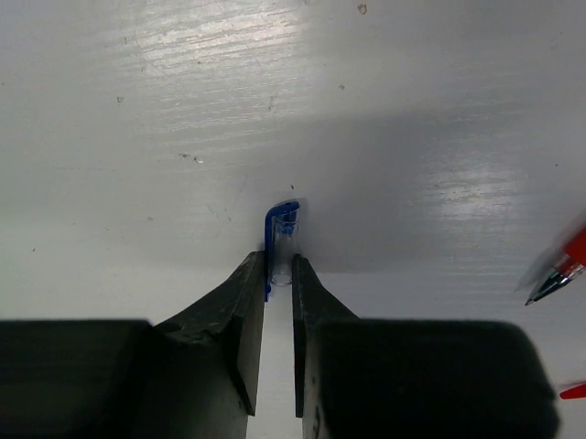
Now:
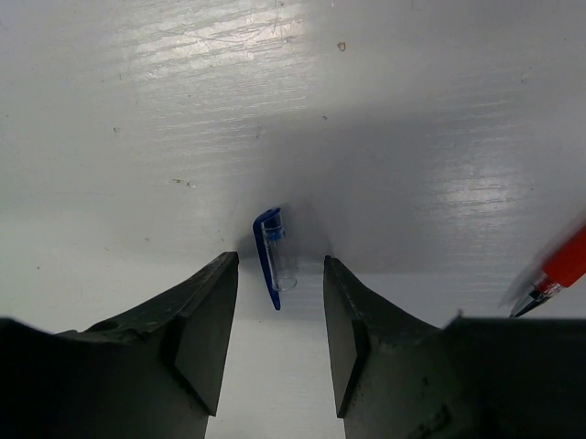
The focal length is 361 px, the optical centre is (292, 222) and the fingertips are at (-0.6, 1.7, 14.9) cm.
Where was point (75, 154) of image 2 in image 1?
[75, 125]
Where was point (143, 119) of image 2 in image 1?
[148, 87]
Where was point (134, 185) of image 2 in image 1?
[137, 159]
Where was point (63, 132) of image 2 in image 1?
[63, 101]
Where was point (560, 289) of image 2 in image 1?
[583, 271]
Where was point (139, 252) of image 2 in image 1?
[142, 233]
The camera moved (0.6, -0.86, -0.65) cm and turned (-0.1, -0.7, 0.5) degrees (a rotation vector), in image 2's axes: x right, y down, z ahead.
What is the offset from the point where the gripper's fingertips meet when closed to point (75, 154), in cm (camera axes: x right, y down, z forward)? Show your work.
In image 1: (75, 125)
Lens distortion: small
Corrected for the turn = (75, 125) rotated by (0.1, 0.7, -0.5) degrees = (80, 127)
Parallax in y = 127 - 154 = -27 px
Pixels from centre = 127 - 222 = -95 px
Depth = (focal length · move down - pixels from centre · move ahead) / parallax = (361 · (-0.86) - (-95) · (-0.65)) / (-27) = (-310.46 - 61.75) / (-27) = -372.21 / (-27) = 13.8 cm
Right of the camera = (x - centre x) · depth / focal length = (75 - 292) · 13.8 / 361 = -8.3 cm
Down from the camera = (y - centre y) · depth / focal length = (154 - 222) · 13.8 / 361 = -2.6 cm
Offset = (right, down, depth) - fingertips = (-8.3, -2.6, 13.8) - (-0.6, 1.7, 14.9) = (-7.7, -4.3, -1.1) cm
Between the fingers? no
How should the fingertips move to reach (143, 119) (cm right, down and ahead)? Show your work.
In image 1: (148, 87)
Lens distortion: small
Corrected for the turn = (148, 87) rotated by (0.1, 0.7, -0.5) degrees = (152, 88)
Parallax in y = 88 - 119 = -31 px
Pixels from centre = 88 - 222 = -134 px
Depth = (focal length · move down - pixels from centre · move ahead) / parallax = (361 · (-0.86) - (-134) · (-0.65)) / (-31) = (-310.46 - 87.1) / (-31) = -397.56 / (-31) = 12.8 cm
Right of the camera = (x - centre x) · depth / focal length = (143 - 292) · 12.8 / 361 = -5.3 cm
Down from the camera = (y - centre y) · depth / focal length = (119 - 222) · 12.8 / 361 = -3.7 cm
Offset = (right, down, depth) - fingertips = (-5.3, -3.7, 12.8) - (-0.6, 1.7, 14.9) = (-4.7, -5.4, -2.1) cm
Between the fingers? no
